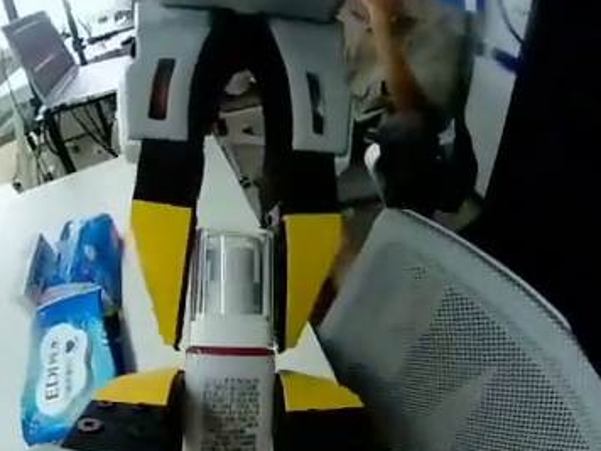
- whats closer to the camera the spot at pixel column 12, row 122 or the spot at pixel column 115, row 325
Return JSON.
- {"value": "spot at pixel column 115, row 325"}
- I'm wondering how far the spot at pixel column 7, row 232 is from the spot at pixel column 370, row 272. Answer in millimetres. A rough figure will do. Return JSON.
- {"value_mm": 627}
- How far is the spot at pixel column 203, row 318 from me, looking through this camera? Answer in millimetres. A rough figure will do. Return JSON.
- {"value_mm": 106}
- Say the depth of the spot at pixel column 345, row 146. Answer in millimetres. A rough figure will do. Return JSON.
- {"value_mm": 130}
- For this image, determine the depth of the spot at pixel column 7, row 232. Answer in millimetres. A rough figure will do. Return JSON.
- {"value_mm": 494}
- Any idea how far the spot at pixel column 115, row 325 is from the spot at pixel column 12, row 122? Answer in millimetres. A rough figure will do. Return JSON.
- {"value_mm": 2023}
